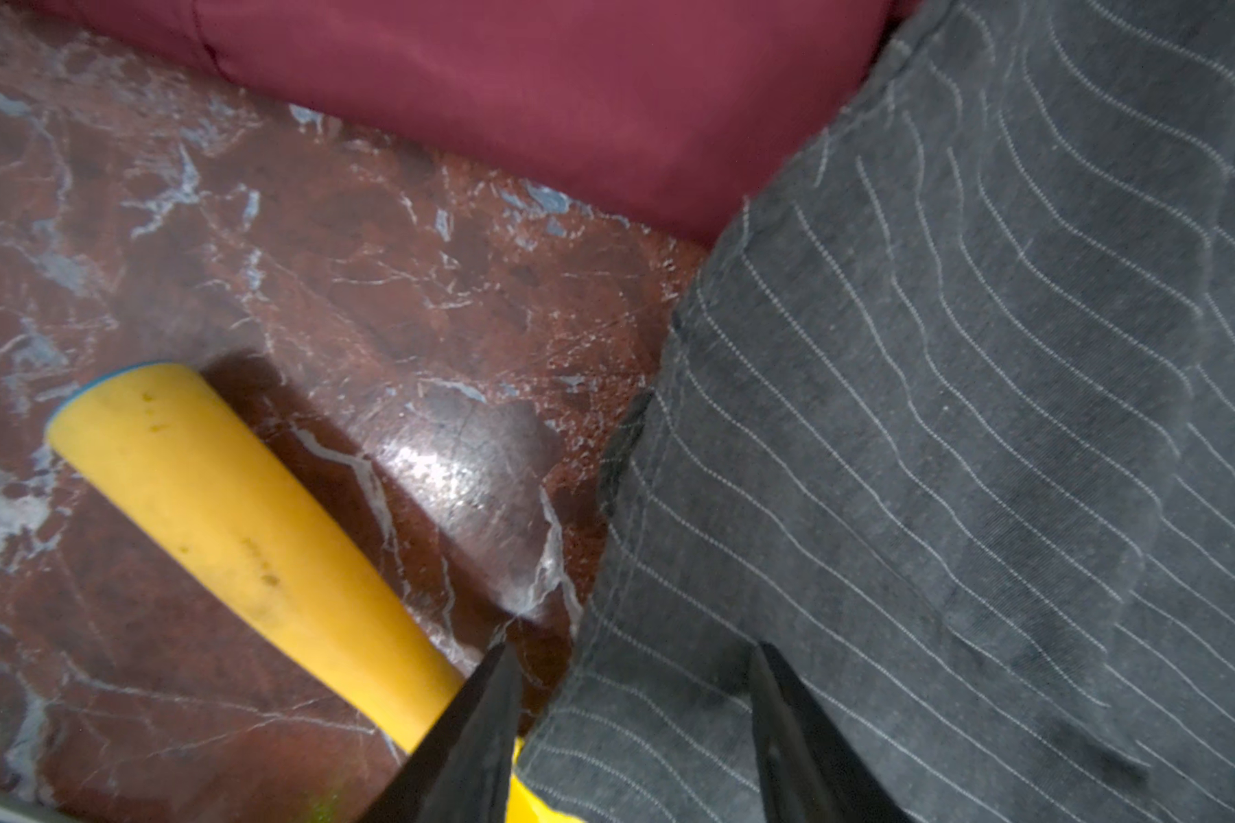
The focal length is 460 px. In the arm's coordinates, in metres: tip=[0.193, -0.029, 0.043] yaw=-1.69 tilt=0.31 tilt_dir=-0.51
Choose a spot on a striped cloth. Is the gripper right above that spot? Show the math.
Striped cloth: at (960, 478)
Spot straight below the gripper: (614, 574)
Gap right in the image ≈ 0.084 m
Gap up in the image ≈ 0.031 m
Image right, in the arm's axes = (cos(yaw), sin(yaw)) = (cos(-1.69), sin(-1.69)) = (-0.119, -0.993)
Image up, in the arm's axes = (-sin(yaw), cos(yaw)) = (0.993, -0.119)
Move = gap right · image right + gap up · image up = 0.084 · (-0.119, -0.993) + 0.031 · (0.993, -0.119) = (0.021, -0.087) m
Goal = tip + move = (0.193, -0.029) + (0.021, -0.087) = (0.214, -0.116) m
Length of the move = √(0.021² + (-0.087)²) = 0.089 m
Lined up (within 0.02 m)? 0.089 ≥ 0.02, so no
